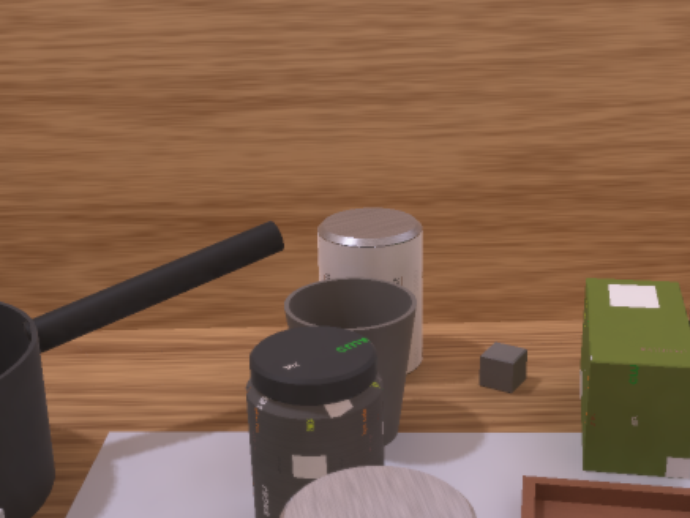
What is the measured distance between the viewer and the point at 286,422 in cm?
52.1

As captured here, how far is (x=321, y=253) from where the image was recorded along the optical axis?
723 millimetres

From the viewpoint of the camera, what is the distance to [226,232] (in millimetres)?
987

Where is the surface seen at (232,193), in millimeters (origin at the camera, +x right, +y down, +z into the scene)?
(-105, -61, 972)

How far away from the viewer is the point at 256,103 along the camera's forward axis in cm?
94.1

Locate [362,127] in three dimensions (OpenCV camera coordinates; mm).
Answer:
(16, -120, 948)

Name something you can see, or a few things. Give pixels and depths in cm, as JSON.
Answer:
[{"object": "box", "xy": [637, 379], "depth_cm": 59.5}]

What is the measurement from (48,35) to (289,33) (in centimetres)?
21.3

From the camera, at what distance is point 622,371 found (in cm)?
59.5

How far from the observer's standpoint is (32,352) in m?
0.588

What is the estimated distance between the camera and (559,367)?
2.473 ft

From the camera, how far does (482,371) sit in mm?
724
